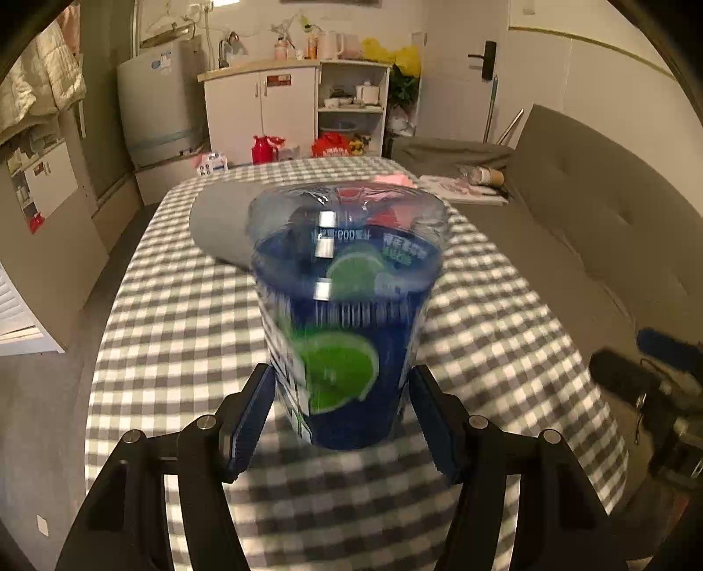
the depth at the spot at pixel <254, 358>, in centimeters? 16.5
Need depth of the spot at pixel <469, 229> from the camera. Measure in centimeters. 28.3
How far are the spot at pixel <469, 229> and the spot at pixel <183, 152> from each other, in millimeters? 1752
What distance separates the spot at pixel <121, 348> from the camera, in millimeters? 157
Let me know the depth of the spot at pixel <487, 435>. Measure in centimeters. 6.6
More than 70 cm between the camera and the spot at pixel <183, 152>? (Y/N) Y
